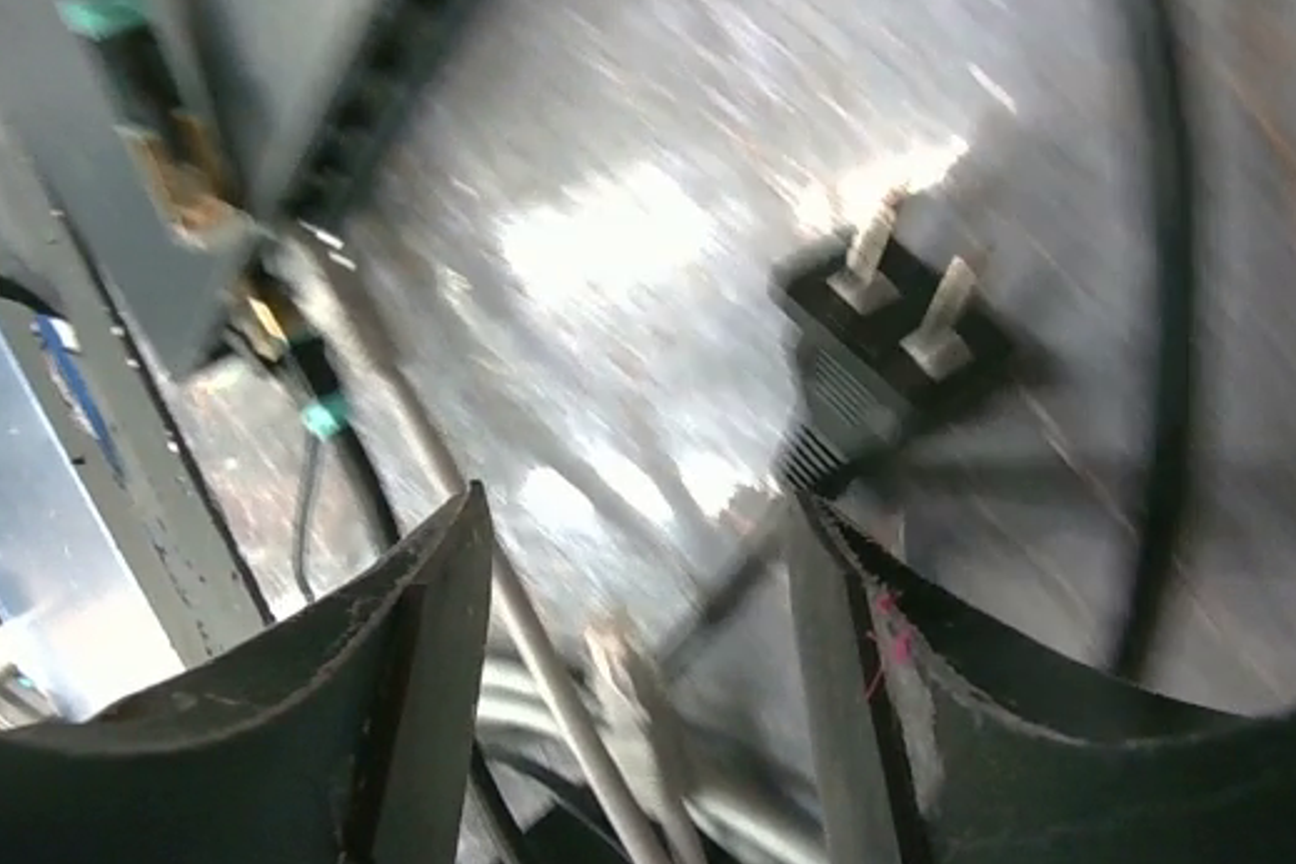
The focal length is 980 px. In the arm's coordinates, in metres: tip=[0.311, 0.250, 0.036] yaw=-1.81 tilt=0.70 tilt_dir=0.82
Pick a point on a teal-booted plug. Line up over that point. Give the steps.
Teal-booted plug: at (111, 11)
Where the gripper would land: (735, 439)
Gap right in the picture ~ -0.102 m
Gap up in the picture ~ 0.066 m
Picture right, in the arm's axes = (cos(yaw), sin(yaw)) = (cos(-1.81), sin(-1.81)) = (-0.237, -0.972)
Picture up, in the arm's axes = (-sin(yaw), cos(yaw)) = (0.972, -0.237)
Move = gap right * picture right + gap up * picture up = -0.102 * (-0.237, -0.972) + 0.066 * (0.972, -0.237) = (0.088, 0.084) m
New position = tip + move = (0.311, 0.250) + (0.088, 0.084) = (0.399, 0.334) m
Length of the move = sqrt(0.088**2 + 0.084**2) = 0.122 m
Lined up to begin with (within 0.02 m)? 0.122 >= 0.02, so no
